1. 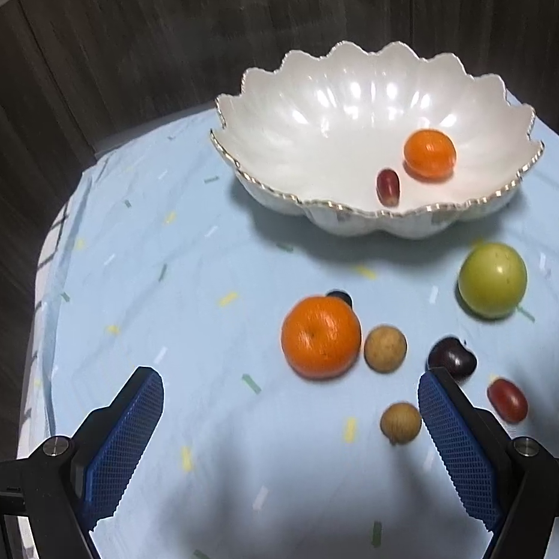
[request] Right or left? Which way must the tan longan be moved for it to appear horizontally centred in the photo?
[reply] left
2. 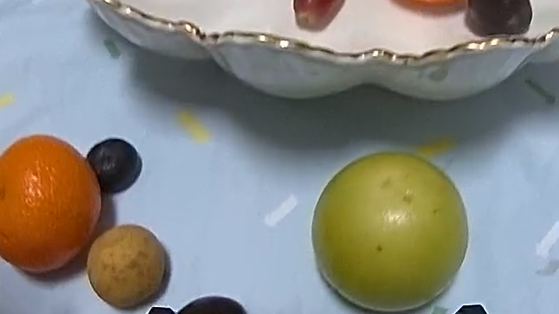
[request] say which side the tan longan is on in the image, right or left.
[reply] left
